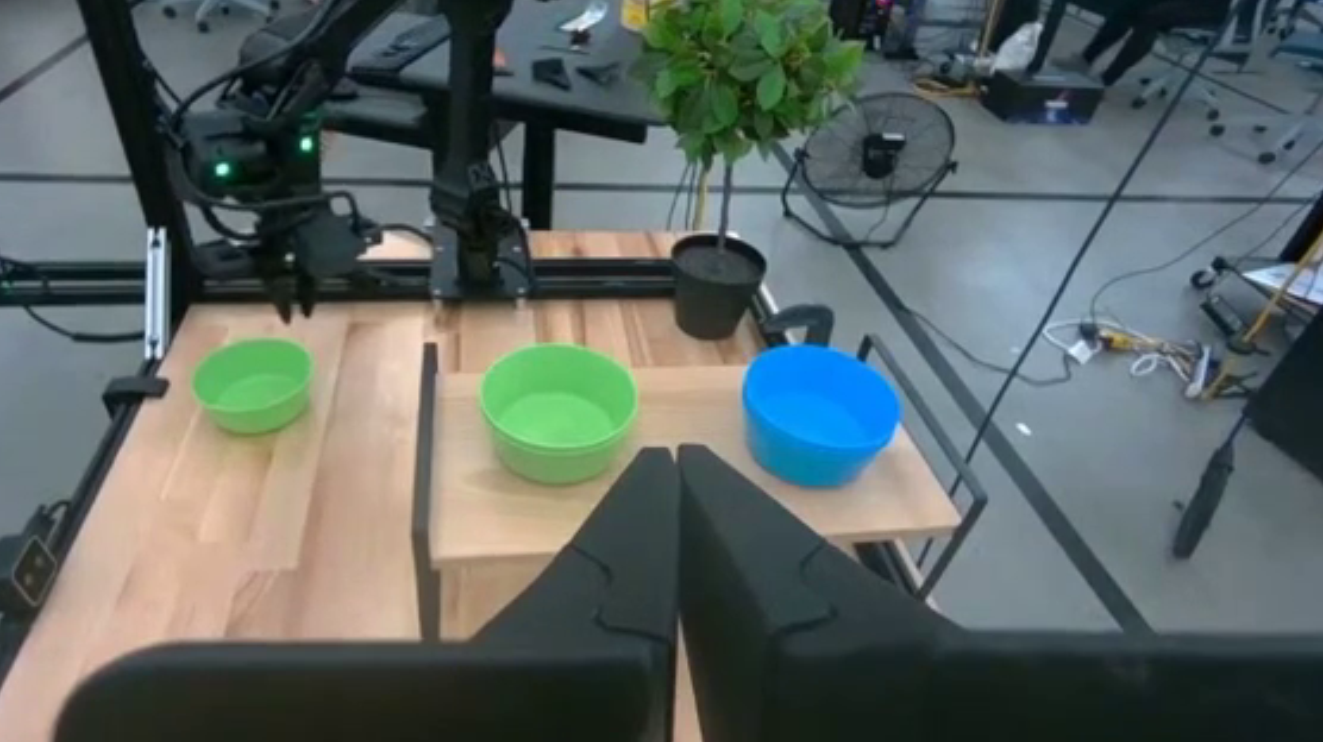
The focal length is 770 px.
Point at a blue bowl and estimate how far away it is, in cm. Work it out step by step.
Location: (817, 398)
Opposite edges: (745, 416), (900, 416)
Apparent size = 900 - 745 = 155 px
Physical size ≈ 11.5 cm
Distance from the camera = focal length × physical size / apparent size = 770 × 11.5 / 155 = 57.1 cm
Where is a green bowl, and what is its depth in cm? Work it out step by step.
Location: (557, 391)
Opposite edges: (484, 414), (634, 414)
Apparent size = 634 - 484 = 150 px
Physical size ≈ 11.4 cm
Distance from the camera = focal length × physical size / apparent size = 770 × 11.4 / 150 = 58.5 cm
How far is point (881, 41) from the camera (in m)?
5.008
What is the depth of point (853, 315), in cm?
253.2
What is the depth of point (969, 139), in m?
3.871
